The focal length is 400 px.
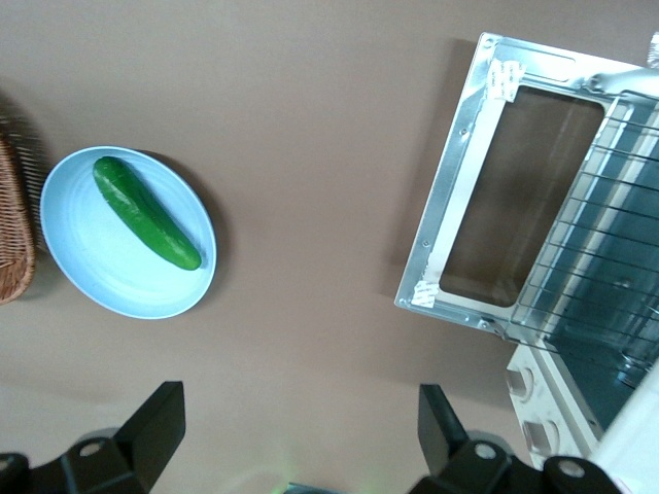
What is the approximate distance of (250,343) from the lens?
555 mm

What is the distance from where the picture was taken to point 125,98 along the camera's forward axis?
0.44 metres

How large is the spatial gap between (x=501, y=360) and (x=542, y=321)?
0.347 feet

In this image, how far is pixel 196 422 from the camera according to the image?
0.63m

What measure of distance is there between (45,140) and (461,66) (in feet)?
1.58

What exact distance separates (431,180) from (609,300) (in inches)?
8.67

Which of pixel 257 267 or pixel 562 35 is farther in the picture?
pixel 257 267

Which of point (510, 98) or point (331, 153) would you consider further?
point (331, 153)

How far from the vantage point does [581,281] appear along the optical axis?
1.337 ft

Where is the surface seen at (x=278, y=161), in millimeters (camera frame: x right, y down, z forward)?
(-63, -98, 448)

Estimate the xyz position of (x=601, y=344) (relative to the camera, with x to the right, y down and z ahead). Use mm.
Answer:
(289, 105, 425)

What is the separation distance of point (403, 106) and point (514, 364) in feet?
1.07

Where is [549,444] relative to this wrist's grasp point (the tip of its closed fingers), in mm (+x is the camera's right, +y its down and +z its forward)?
(202, 122, 195)

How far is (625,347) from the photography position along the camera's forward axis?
418mm

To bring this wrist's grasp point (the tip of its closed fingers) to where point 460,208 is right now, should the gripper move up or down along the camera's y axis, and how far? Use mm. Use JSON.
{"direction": "up", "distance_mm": 94}

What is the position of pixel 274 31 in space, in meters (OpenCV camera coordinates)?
(-0.060, -0.218, 0.396)

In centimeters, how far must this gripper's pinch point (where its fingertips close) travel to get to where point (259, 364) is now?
43.9

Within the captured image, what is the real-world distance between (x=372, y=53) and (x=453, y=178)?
0.15 m

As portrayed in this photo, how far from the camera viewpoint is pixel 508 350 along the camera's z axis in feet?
1.67

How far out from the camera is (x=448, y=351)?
1.704 ft

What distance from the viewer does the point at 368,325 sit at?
1.702 ft

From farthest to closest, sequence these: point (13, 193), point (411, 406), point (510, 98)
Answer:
point (411, 406) → point (13, 193) → point (510, 98)

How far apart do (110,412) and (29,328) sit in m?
0.18

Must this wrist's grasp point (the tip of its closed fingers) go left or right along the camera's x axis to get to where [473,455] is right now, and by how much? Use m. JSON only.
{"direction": "right", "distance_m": 0.042}

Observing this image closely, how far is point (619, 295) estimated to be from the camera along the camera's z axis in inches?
15.82

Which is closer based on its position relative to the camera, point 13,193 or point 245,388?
point 13,193

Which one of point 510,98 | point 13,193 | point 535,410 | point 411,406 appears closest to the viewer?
point 510,98
